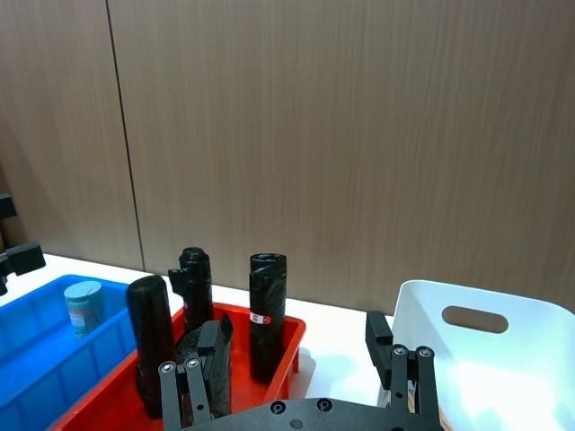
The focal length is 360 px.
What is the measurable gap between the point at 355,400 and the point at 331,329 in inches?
5.65

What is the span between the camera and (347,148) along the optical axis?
547 mm

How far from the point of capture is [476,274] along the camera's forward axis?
1.786 ft

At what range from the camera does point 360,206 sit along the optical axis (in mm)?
569

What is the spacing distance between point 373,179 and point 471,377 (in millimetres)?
306

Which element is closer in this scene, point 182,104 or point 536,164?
point 536,164

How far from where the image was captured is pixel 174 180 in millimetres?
661

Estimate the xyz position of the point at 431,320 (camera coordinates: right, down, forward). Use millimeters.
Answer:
(202, 145, 488)

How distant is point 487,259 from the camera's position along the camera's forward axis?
533 mm

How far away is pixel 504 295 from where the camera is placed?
0.45 metres

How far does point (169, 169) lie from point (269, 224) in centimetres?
21.5

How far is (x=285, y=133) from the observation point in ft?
1.87

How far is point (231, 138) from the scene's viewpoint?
1.971 feet

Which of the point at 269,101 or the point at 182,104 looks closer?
the point at 269,101

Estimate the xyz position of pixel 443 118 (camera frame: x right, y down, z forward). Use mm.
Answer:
(221, -137, 493)

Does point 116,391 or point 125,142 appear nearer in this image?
point 116,391

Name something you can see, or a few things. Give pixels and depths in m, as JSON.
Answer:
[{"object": "blue box", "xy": [35, 355], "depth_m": 0.501}, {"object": "jar", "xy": [84, 305], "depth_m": 0.502}]

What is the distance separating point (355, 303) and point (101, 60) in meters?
0.63
